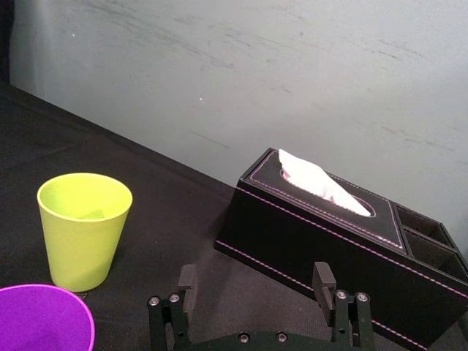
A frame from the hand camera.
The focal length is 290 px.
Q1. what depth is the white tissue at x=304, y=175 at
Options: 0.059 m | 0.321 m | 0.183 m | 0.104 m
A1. 0.321 m

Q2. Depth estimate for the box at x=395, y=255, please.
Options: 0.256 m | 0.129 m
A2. 0.256 m

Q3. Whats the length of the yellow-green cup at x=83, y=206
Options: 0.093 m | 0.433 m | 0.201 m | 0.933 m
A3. 0.093 m

